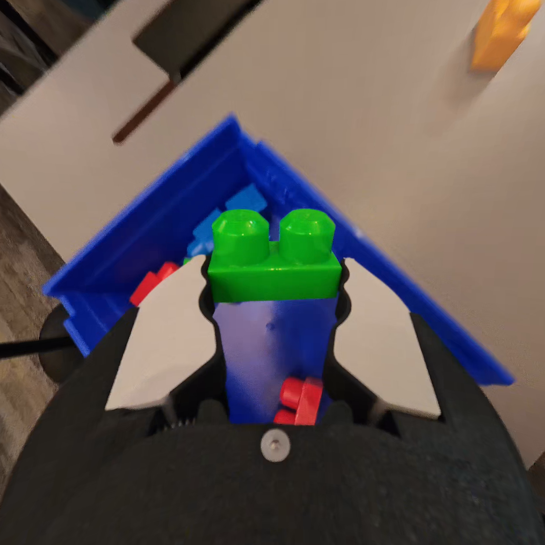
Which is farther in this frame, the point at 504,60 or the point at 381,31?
the point at 381,31

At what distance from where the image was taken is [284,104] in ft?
1.036

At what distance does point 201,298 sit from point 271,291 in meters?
0.038

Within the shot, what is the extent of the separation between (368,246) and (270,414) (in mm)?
202

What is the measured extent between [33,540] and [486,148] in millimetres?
408

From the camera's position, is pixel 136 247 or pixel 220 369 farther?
pixel 136 247

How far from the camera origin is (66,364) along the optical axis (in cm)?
103.0

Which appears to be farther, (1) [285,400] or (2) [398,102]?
(2) [398,102]

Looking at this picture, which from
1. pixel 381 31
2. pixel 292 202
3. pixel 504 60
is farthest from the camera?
pixel 381 31

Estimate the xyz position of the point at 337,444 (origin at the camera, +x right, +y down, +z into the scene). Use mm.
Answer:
(13, 35, 49)

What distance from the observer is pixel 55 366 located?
1033 millimetres

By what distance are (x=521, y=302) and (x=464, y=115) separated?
0.713 feet

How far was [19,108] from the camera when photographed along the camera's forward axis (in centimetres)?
37.2

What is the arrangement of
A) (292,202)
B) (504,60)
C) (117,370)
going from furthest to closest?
(504,60), (292,202), (117,370)

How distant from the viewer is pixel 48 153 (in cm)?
35.4

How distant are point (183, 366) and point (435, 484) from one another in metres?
0.061

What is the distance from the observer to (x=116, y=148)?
13.38 inches

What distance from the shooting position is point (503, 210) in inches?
10.30

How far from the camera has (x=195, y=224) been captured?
0.272m

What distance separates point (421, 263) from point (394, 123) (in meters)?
0.170

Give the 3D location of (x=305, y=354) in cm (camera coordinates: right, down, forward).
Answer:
(3.6, 8.9, 26.5)

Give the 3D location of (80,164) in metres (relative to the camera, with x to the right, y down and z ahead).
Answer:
(-0.261, -0.147, 0.344)

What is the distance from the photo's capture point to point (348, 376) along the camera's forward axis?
0.067 m
